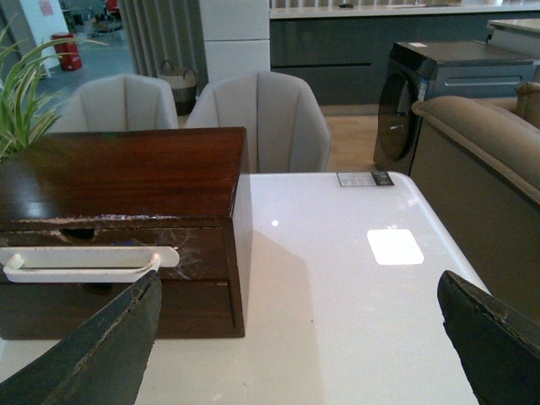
How far do I shift left or right to line up with the white handle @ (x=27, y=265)?
11.1 inches to the left to line up with the white handle.
Project the fingertip-to-white handle vector onto the approach axis: how long is it?
8.4 inches more.
